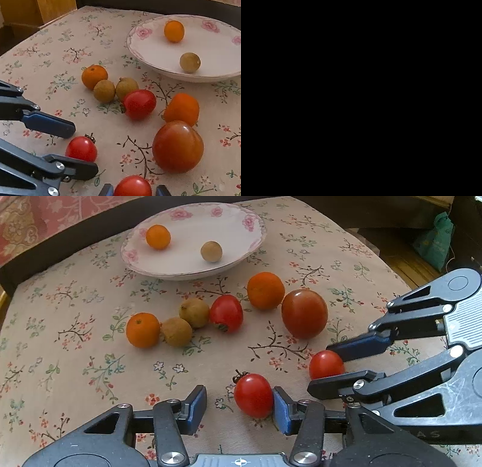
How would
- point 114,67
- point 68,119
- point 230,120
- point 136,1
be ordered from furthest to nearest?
point 136,1, point 114,67, point 68,119, point 230,120

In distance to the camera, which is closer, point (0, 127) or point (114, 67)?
point (0, 127)

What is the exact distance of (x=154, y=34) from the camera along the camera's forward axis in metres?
0.33

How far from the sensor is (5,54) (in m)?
0.39

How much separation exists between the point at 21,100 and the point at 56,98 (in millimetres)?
91

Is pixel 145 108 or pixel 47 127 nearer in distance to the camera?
pixel 47 127

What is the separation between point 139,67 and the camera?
29.0cm

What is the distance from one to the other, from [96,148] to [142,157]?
0.04 m

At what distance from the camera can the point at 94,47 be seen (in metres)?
0.35

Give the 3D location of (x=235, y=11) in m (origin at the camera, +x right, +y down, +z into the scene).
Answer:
(0.201, -0.167, 0.319)

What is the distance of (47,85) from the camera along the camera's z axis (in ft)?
0.94

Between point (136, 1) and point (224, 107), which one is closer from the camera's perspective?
point (224, 107)

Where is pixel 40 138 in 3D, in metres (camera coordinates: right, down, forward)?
(-0.088, 0.042, 0.219)

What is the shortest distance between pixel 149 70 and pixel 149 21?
9.8 centimetres

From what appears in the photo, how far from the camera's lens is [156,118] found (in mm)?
219

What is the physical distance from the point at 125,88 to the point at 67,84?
3.70 inches

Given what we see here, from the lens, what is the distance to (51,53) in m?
0.36

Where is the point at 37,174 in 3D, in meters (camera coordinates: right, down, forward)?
(-0.054, 0.046, 0.122)

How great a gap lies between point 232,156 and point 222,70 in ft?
0.41

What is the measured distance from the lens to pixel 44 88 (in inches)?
11.14

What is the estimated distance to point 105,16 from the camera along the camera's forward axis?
1.466 feet

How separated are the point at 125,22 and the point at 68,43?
0.12 m

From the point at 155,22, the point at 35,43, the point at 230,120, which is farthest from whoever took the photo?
the point at 35,43
